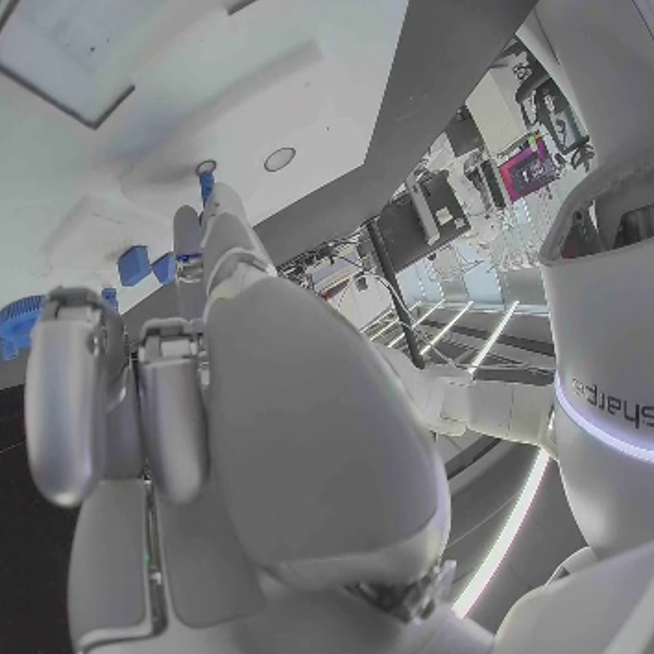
- Is the point at [278, 215] nearer than 200 millimeters to the camera or not?
- no
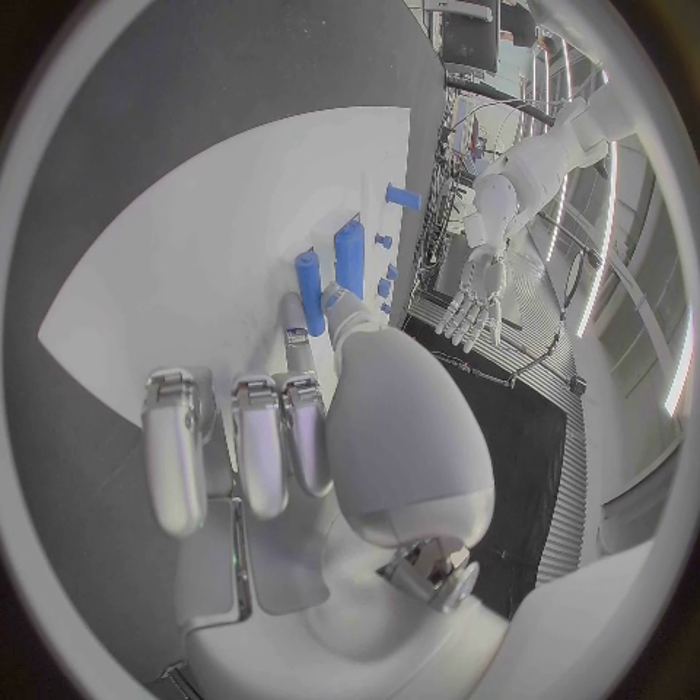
- Is the point at [183, 199] nearer than 120 millimeters to the camera or not?
- yes
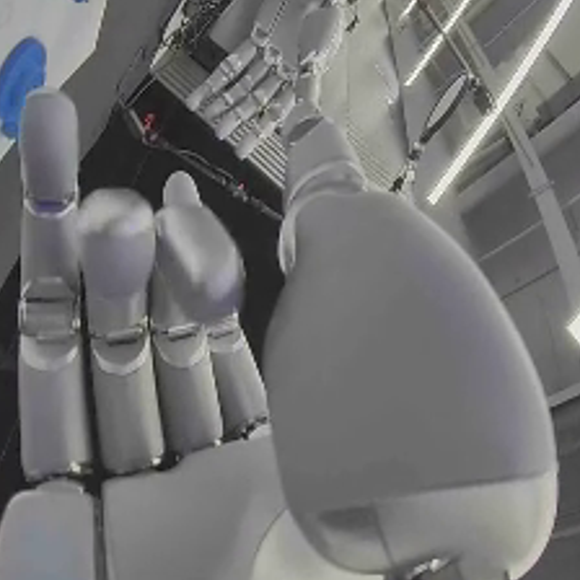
- Is the point at [133, 29] nearer than 210 millimeters to the camera or not?
- no
